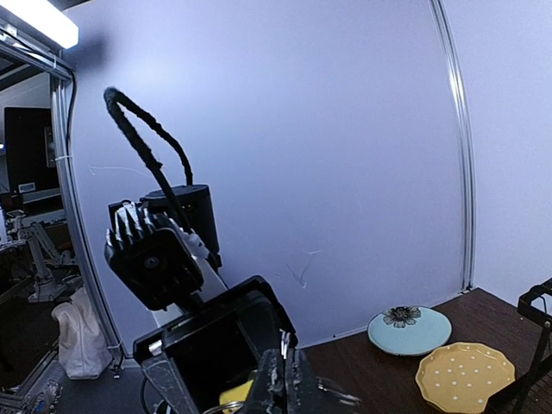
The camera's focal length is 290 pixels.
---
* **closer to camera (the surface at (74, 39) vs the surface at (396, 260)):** The surface at (74, 39)
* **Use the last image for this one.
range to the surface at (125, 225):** 121 mm
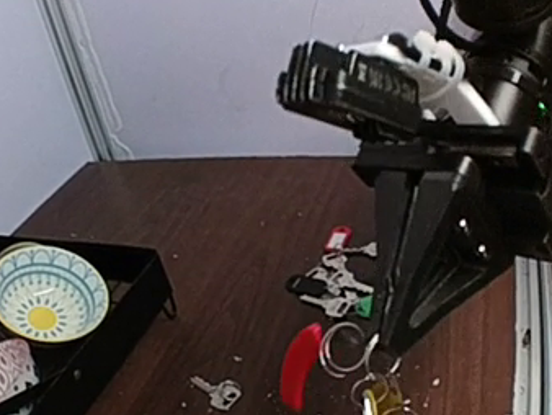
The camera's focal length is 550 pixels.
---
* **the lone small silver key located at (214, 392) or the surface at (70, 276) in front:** The lone small silver key located at (214, 392)
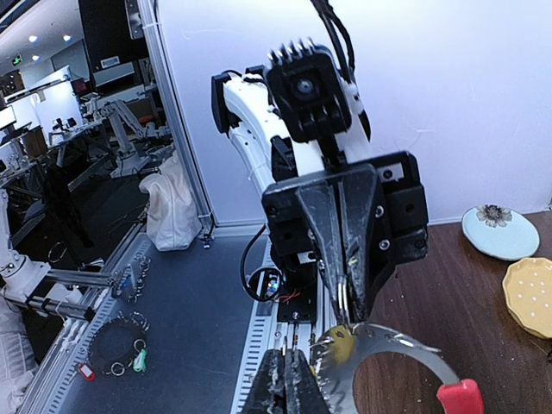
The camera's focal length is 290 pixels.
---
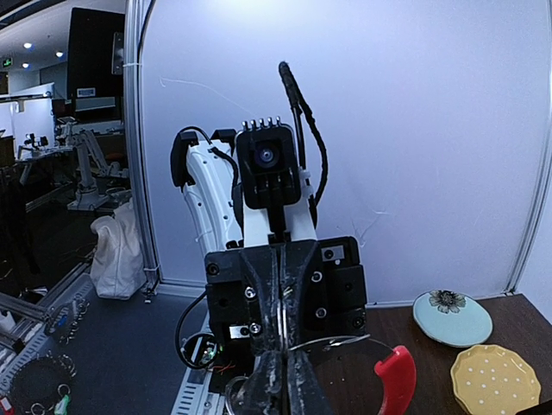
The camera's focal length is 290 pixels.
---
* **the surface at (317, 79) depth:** 537 mm
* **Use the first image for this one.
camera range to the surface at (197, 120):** 598 mm
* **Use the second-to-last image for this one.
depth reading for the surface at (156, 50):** 528 mm
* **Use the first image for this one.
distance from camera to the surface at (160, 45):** 557 mm
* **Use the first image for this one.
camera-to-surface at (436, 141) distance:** 701 mm
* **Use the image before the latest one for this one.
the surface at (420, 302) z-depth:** 460 mm
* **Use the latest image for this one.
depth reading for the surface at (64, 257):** 2033 mm
